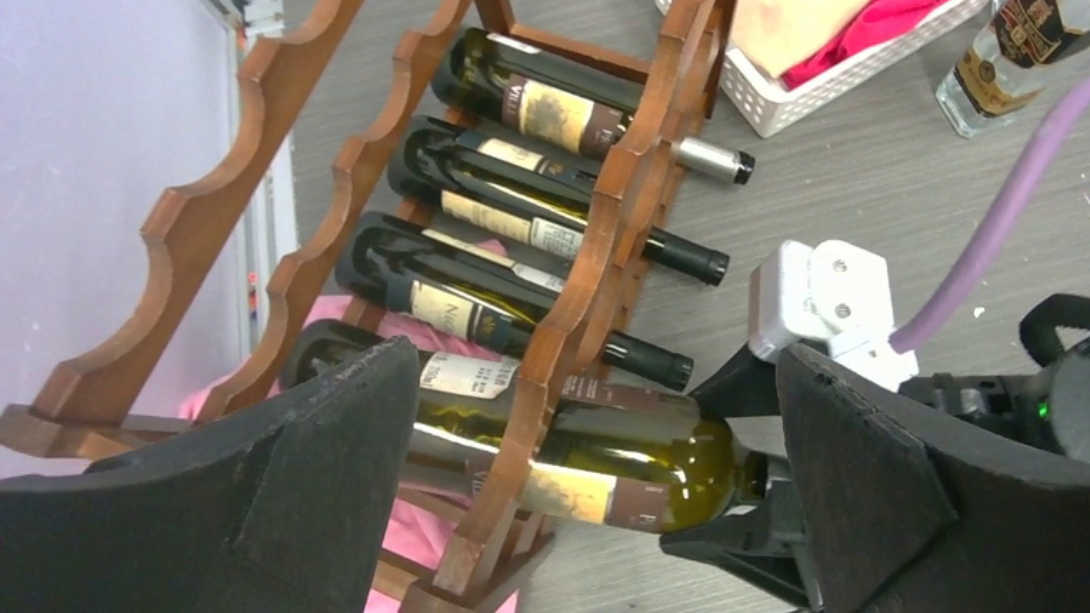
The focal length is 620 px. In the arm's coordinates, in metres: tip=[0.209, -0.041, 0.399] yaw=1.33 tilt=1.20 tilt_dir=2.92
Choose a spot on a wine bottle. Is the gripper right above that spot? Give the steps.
Wine bottle: pixel (645, 469)
Spot straight below the gripper: (620, 420)
Offset right in the image ≈ 0.011 m
Offset up in the image ≈ -0.024 m
Image right, in the arm's axes = (cos(yaw), sin(yaw)) = (cos(1.33), sin(1.33)) = (0.238, 0.971)
Image up, in the arm's axes = (-sin(yaw), cos(yaw)) = (-0.971, 0.238)
Move = offset right × image right + offset up × image up = 0.011 × (0.238, 0.971) + (-0.024) × (-0.971, 0.238) = (0.026, 0.005) m
New position = tip + move = (0.209, -0.041) + (0.026, 0.005) = (0.235, -0.036) m
Length of the move = √(0.026² + 0.005²) = 0.026 m
Lined up (within 0.02 m)? 0.026 ≥ 0.02, so no
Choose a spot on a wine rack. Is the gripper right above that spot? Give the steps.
Wine rack: pixel (77, 423)
Spot straight below the gripper: (620, 420)
Offset right in the image ≈ -0.248 m
Offset up in the image ≈ -0.005 m
Image right, in the arm's axes = (cos(yaw), sin(yaw)) = (cos(1.33), sin(1.33)) = (0.238, 0.971)
Image up, in the arm's axes = (-sin(yaw), cos(yaw)) = (-0.971, 0.238)
Move = offset right × image right + offset up × image up = -0.248 × (0.238, 0.971) + (-0.005) × (-0.971, 0.238) = (-0.054, -0.242) m
New position = tip + move = (0.209, -0.041) + (-0.054, -0.242) = (0.155, -0.283) m
Length of the move = √((-0.054)² + (-0.242)²) = 0.248 m
Lined up (within 0.02 m)? 0.248 ≥ 0.02, so no
